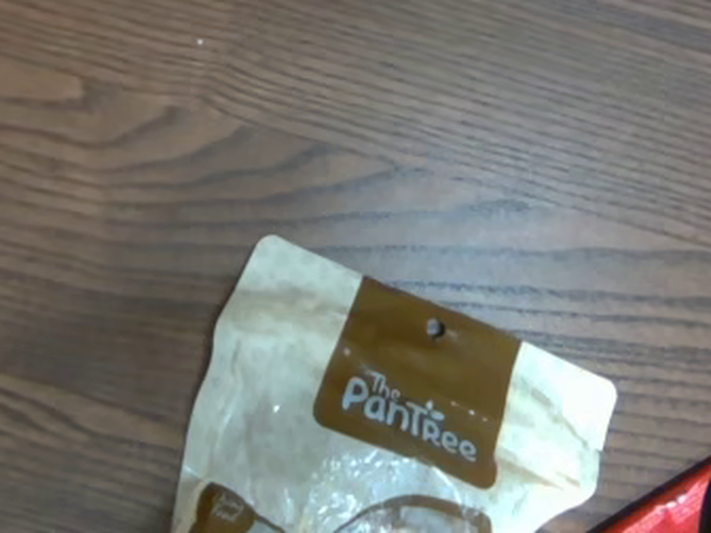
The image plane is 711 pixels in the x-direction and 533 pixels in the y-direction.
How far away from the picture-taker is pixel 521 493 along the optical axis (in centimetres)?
25.9

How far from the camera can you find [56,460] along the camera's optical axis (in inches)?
10.57

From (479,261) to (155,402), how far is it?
0.470 feet

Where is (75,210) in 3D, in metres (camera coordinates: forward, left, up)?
(0.275, 0.114, 0.023)

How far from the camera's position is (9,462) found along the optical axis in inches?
10.52

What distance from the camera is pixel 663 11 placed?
0.298 metres

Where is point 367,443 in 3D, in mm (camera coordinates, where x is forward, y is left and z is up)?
(245, -4, -63)

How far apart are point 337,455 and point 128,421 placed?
88mm

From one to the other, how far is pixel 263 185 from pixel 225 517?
13.0 cm

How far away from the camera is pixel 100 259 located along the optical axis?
27.4 centimetres

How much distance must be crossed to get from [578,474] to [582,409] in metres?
0.026

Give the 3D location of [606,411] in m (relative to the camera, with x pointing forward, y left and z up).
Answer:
(0.283, -0.101, -0.059)

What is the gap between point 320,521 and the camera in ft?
0.824

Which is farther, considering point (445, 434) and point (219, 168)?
point (219, 168)

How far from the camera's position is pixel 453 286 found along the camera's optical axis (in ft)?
0.932

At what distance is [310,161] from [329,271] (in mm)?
46

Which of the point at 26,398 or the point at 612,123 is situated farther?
the point at 612,123

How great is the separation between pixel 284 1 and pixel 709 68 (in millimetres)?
184

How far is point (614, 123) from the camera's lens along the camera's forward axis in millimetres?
293

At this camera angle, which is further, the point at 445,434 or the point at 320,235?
the point at 320,235

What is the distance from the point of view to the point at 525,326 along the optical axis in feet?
0.935
